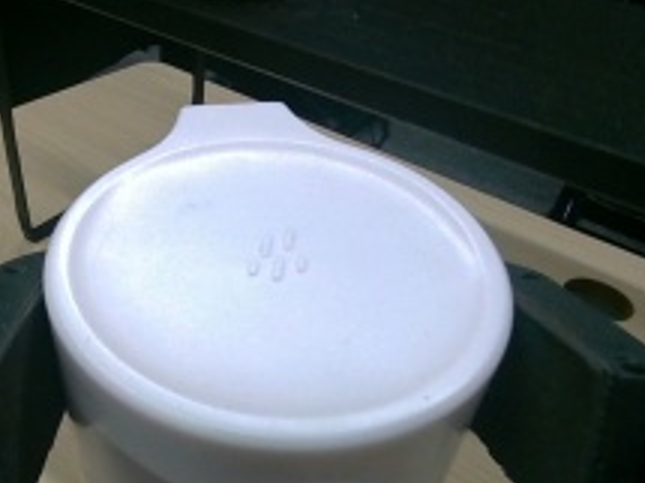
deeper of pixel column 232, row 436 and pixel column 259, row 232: pixel column 259, row 232
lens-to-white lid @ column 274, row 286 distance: 84mm
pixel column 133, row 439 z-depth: 72mm
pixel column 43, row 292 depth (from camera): 82mm
